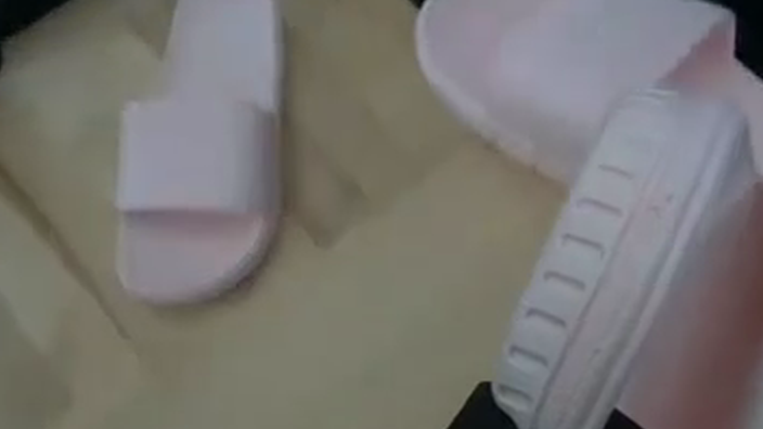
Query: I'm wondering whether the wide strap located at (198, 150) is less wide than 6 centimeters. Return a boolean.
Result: False
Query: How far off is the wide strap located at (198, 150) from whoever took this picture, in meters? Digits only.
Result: 0.444
